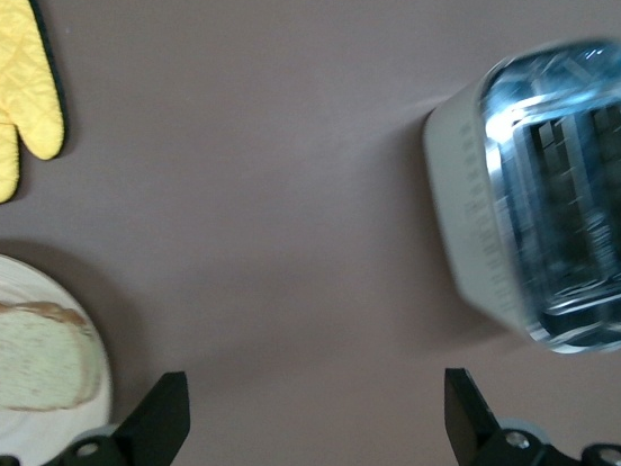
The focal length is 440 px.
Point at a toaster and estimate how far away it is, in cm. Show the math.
Position in the image: (566, 231)
Opposite edges: (528, 53), (590, 348)
Size in pixels = √((590 - 528)² + (348 - 53)²) = 301 px
Physical size ≈ 24.1 cm
Distance = focal length · physical size / size in pixels = 440 · 24.1 / 301 = 35.2 cm
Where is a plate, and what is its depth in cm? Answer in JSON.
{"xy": [34, 437], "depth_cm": 46.9}
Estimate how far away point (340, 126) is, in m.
0.505
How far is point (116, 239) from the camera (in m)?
0.487
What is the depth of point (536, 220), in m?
0.345
